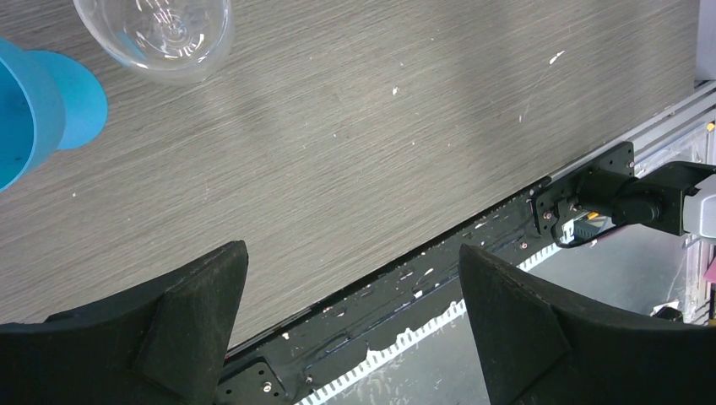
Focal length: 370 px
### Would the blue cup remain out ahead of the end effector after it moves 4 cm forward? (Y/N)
Y.

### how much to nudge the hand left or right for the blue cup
Left 15.4 cm.

